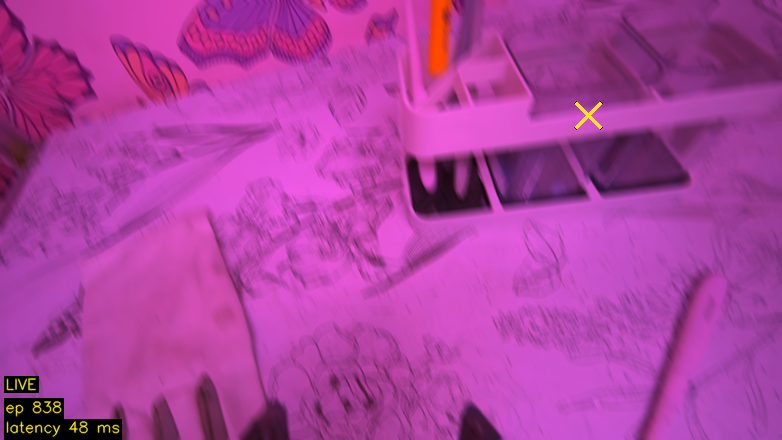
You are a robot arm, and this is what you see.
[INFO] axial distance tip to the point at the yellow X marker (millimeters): 130
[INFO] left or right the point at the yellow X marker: right
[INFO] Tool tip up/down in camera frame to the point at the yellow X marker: up
